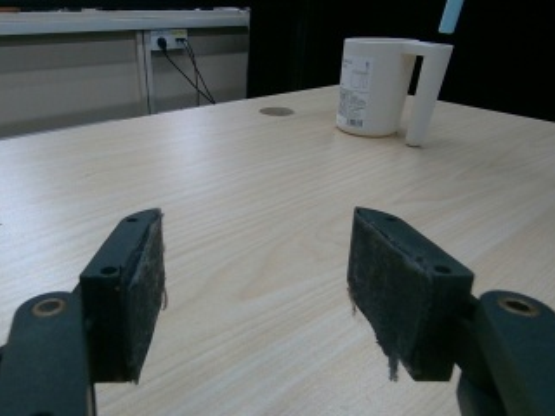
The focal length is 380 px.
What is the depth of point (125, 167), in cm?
33.9
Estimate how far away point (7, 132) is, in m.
1.40
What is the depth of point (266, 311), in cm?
18.3
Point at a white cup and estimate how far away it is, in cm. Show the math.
Position in the image: (378, 58)
Edges: (386, 134), (399, 38)
Size in the image = sqrt((399 - 386)^2 + (134 - 38)^2) = 97 px
Physical size ≈ 9.7 cm
Distance = focal length * physical size / size in the image = 380 * 9.7 / 97 = 38.0 cm
